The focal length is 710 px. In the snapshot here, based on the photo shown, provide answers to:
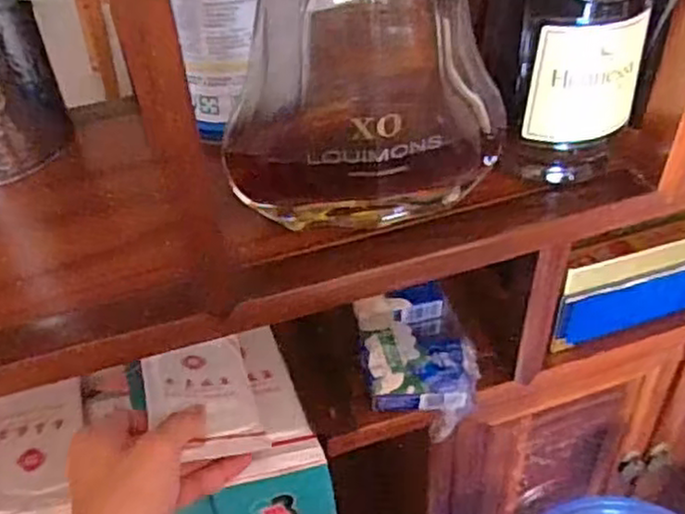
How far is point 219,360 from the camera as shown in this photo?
55.2 centimetres

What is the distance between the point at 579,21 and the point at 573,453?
0.427 meters

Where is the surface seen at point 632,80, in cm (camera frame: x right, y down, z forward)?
(18.0, -10.9, 44.8)

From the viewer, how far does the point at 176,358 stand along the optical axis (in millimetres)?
534

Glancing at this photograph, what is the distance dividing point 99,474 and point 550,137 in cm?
33.9

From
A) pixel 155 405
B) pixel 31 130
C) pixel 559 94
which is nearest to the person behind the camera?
pixel 559 94

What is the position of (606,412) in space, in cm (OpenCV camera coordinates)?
(24.4, 14.4, 66.0)

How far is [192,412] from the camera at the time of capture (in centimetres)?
47.8

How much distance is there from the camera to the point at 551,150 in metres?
0.491

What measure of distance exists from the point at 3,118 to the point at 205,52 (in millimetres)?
157

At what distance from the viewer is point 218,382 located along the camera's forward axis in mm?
525

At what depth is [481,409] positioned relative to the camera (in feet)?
1.917

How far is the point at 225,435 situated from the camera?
465 mm

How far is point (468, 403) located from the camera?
535mm

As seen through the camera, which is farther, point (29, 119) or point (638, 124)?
point (29, 119)

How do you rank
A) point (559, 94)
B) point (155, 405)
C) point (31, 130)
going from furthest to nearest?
point (31, 130) > point (155, 405) > point (559, 94)

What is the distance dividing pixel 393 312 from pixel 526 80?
8.16 inches

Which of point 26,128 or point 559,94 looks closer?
point 559,94

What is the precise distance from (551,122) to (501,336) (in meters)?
0.196

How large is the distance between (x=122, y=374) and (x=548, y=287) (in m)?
0.337

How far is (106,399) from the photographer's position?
559mm

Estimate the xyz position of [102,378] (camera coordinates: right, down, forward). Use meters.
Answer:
(-0.191, 0.097, 0.563)
